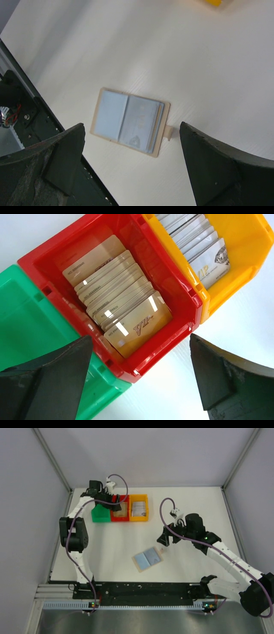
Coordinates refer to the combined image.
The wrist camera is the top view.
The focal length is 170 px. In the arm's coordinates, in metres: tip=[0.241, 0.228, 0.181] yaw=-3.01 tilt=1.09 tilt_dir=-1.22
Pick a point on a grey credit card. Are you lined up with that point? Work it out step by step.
Grey credit card: pixel (141, 125)
Going straight down, the gripper lands at: (170, 130)
Offset right in the image ≈ -0.053 m
Offset up in the image ≈ 0.010 m
Image right, in the arm's axes = (cos(yaw), sin(yaw)) = (cos(-3.01), sin(-3.01)) = (-0.991, -0.131)
Image up, in the arm's axes = (-sin(yaw), cos(yaw)) = (0.131, -0.991)
Move = offset right · image right + offset up · image up = -0.053 · (-0.991, -0.131) + 0.010 · (0.131, -0.991) = (0.054, -0.003) m
Goal = tip + move = (0.241, 0.228) + (0.054, -0.003) = (0.295, 0.225) m
Length of the move = √(0.054² + (-0.003)²) = 0.054 m
Lined up (within 0.02 m)? 0.054 ≥ 0.02, so no
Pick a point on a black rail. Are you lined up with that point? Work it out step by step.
Black rail: pixel (51, 124)
Going straight down, the gripper lands at: (170, 130)
Offset right in the image ≈ -0.300 m
Offset up in the image ≈ 0.015 m
Image right, in the arm's axes = (cos(yaw), sin(yaw)) = (cos(-3.01), sin(-3.01)) = (-0.991, -0.131)
Image up, in the arm's axes = (-sin(yaw), cos(yaw)) = (0.131, -0.991)
Move = offset right · image right + offset up · image up = -0.300 · (-0.991, -0.131) + 0.015 · (0.131, -0.991) = (0.299, 0.024) m
Goal = tip + move = (0.241, 0.228) + (0.299, 0.024) = (0.540, 0.252) m
Length of the move = √(0.299² + 0.024²) = 0.300 m
Lined up (within 0.02 m)? 0.300 ≥ 0.02, so no
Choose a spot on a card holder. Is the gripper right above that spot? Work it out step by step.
Card holder: pixel (112, 116)
Going straight down, the gripper lands at: (170, 130)
Offset right in the image ≈ -0.121 m
Offset up in the image ≈ 0.031 m
Image right, in the arm's axes = (cos(yaw), sin(yaw)) = (cos(-3.01), sin(-3.01)) = (-0.991, -0.131)
Image up, in the arm's axes = (-sin(yaw), cos(yaw)) = (0.131, -0.991)
Move = offset right · image right + offset up · image up = -0.121 · (-0.991, -0.131) + 0.031 · (0.131, -0.991) = (0.124, -0.015) m
Goal = tip + move = (0.241, 0.228) + (0.124, -0.015) = (0.365, 0.213) m
Length of the move = √(0.124² + (-0.015)²) = 0.125 m
Lined up (within 0.02 m)? 0.125 ≥ 0.02, so no
